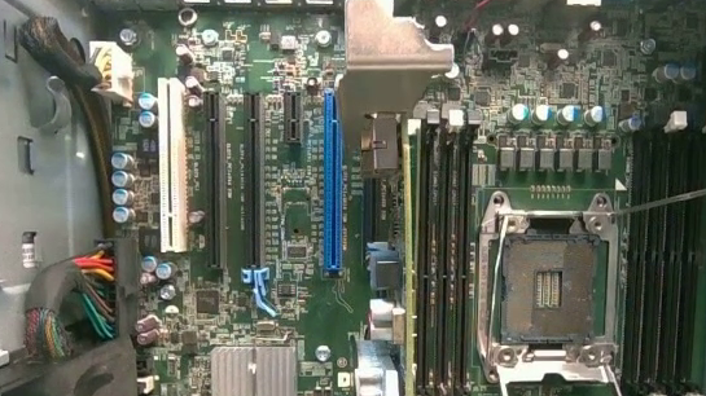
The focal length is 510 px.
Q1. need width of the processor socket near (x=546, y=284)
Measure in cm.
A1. About 5 centimetres, judging by the image.

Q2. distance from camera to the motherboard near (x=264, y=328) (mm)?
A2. That's 272 millimetres.

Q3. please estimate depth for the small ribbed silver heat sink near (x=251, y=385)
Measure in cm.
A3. About 27 centimetres.

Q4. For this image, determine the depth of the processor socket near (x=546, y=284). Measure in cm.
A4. Maybe 27 centimetres.

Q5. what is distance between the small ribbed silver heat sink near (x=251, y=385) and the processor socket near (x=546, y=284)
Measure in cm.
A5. That's roughly 17 centimetres.

